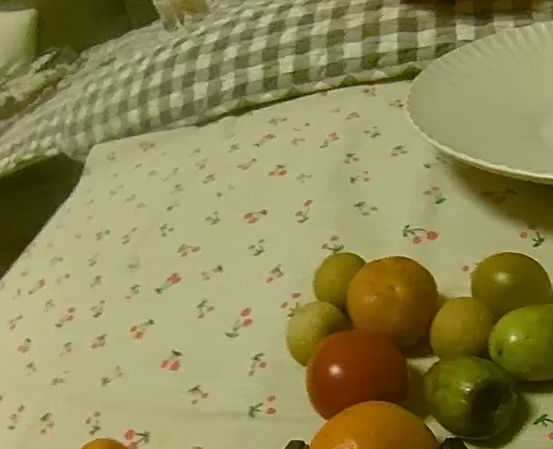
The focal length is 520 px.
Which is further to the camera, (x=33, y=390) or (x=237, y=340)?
(x=33, y=390)

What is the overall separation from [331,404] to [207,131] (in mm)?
361

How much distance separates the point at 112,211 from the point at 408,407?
337 mm

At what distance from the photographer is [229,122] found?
480 mm

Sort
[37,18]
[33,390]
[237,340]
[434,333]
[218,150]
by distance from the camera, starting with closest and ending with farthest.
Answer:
[434,333] → [237,340] → [33,390] → [218,150] → [37,18]

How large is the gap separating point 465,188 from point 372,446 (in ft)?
0.603

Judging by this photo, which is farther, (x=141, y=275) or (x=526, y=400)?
(x=141, y=275)

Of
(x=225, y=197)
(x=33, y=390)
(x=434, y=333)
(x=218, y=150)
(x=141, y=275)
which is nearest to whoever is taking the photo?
(x=434, y=333)

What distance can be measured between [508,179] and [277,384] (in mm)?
158

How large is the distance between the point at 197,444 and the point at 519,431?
0.131 metres

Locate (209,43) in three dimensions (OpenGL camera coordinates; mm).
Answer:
(-73, 185, -512)

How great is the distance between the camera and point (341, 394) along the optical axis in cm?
16.7

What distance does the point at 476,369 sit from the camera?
0.154 metres

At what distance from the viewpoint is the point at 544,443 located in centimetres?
14.3

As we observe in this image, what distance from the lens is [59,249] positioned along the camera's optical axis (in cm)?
43.3

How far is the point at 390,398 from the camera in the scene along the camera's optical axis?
0.163 metres

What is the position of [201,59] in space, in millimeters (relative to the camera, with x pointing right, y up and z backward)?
(-79, 166, -505)

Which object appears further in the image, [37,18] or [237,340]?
[37,18]

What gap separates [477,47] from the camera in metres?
0.328

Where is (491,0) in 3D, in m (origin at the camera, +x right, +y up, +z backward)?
(0.164, 0.193, -0.379)

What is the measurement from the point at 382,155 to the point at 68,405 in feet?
0.787

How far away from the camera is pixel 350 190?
0.304 m

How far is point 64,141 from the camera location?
0.604m
